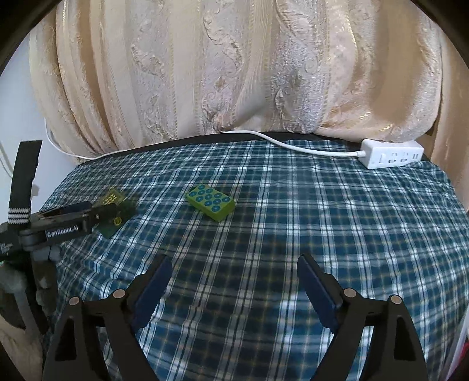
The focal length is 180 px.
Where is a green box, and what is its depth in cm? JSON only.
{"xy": [210, 201], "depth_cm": 21.6}
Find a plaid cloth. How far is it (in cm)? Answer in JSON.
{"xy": [233, 315], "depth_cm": 13.2}
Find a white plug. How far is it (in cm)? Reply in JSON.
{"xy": [380, 154], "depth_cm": 21.9}
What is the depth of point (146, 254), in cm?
18.8
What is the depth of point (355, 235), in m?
0.165
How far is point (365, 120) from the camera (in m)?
0.245
